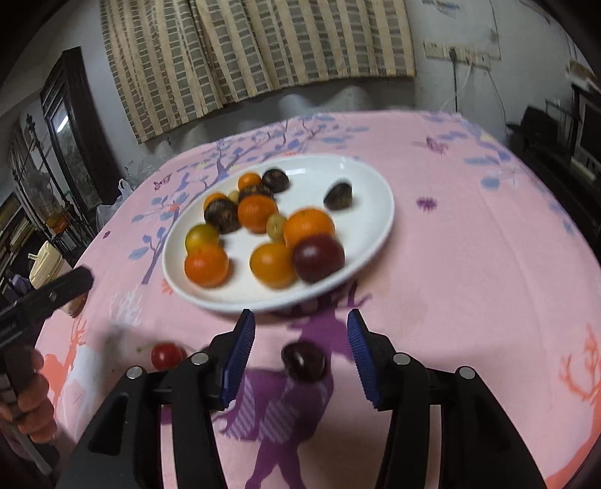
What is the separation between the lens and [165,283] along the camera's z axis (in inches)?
9.30

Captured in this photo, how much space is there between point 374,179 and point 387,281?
4.74 inches

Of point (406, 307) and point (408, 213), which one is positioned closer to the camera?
point (406, 307)

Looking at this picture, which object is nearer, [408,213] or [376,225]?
[376,225]

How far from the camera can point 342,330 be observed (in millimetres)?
160

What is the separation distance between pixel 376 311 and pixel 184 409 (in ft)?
0.470

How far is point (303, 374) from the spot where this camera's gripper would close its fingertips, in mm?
35

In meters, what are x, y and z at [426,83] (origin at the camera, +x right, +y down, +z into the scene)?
(0.530, -0.736, 0.673)

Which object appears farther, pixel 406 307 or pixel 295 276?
pixel 295 276

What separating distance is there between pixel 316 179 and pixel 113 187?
5.076ft

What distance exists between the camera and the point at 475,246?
17.0 centimetres

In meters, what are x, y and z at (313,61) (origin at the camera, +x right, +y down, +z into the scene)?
(0.043, -0.747, 0.652)

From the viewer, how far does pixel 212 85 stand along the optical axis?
0.672 metres

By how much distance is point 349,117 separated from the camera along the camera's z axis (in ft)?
1.610

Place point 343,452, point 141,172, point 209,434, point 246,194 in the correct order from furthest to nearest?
point 141,172, point 246,194, point 343,452, point 209,434

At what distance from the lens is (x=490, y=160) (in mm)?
247

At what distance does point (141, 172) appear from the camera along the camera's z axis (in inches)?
37.13

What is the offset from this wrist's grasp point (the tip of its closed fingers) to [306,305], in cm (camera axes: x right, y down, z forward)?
(0.2, 0.3, 5.5)

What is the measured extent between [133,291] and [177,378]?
10.08 inches

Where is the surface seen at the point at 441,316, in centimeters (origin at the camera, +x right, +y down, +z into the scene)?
(10.2, 4.4, 14.3)

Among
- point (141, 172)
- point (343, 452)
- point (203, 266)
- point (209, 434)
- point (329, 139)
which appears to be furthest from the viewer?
point (141, 172)

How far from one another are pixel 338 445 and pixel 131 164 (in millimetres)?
1739

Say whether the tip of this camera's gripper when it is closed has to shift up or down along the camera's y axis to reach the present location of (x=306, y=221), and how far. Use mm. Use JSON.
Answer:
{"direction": "up", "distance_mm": 65}

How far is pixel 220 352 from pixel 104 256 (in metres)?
0.435

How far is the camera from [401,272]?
7.04 inches

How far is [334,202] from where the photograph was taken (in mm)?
229

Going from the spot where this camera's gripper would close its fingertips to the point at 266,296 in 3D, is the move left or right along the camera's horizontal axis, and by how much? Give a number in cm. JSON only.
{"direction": "left", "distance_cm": 3.0}
